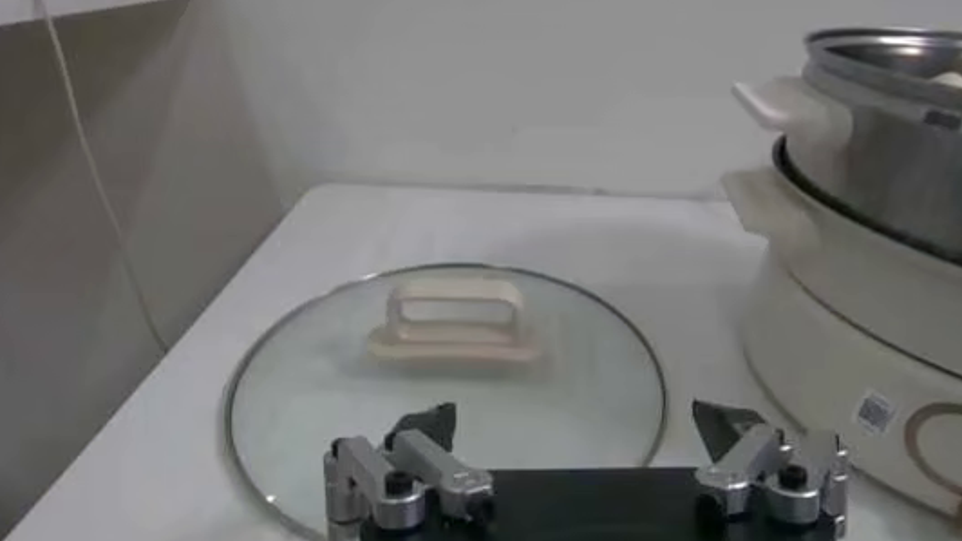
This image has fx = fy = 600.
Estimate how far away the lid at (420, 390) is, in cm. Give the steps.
True size: about 28.2 cm
Edges: (226, 437), (643, 338)
Apparent size = sqrt((643 - 226)^2 + (437 - 338)^2) = 429 px
Distance = focal length * true size / apparent size = 600 * 28.2 / 429 = 39.4 cm
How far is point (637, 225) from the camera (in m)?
0.631
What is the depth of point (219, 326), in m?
0.438
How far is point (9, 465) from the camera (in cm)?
89.6
